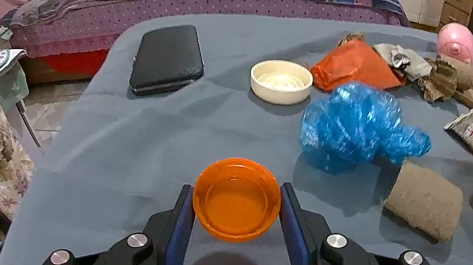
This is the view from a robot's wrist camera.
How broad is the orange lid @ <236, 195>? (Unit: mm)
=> I'd estimate 39 mm.
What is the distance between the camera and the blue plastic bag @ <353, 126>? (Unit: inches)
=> Maybe 6.2 in.
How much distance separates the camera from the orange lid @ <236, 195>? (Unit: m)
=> Close to 0.118 m.
